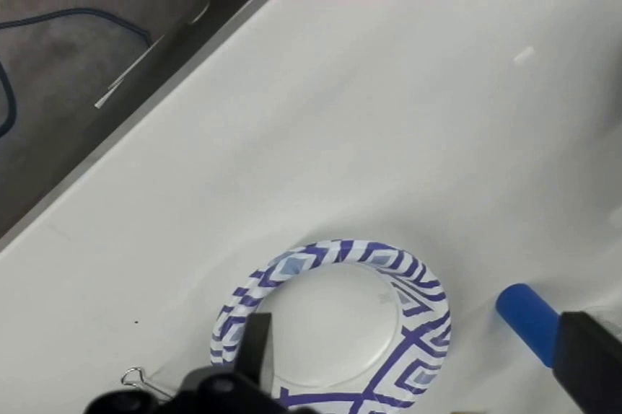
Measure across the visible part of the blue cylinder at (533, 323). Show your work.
Physical size ≈ 2.9 cm
Edges: (519, 336), (551, 307)
Size in the image = √((551 - 519)² + (336 - 307)²) = 43 px
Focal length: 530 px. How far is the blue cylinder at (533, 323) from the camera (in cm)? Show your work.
Depth = focal length · physical size / size in the image = 530 · 2.9 / 43 = 35.7 cm
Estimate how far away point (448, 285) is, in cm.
37.0
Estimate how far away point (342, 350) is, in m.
0.370
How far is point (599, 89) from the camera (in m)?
0.322
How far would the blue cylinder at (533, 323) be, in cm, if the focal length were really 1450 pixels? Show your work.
Depth = focal length · physical size / size in the image = 1450 · 2.9 / 43 = 97.8 cm
